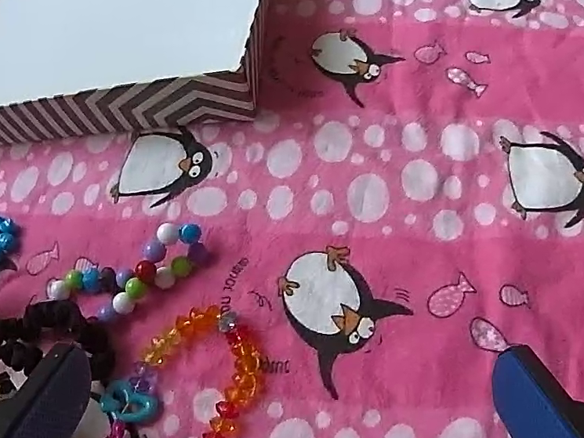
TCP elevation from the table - 2.1 in
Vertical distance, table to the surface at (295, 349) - 0.0 in
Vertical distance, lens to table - 7.1 in
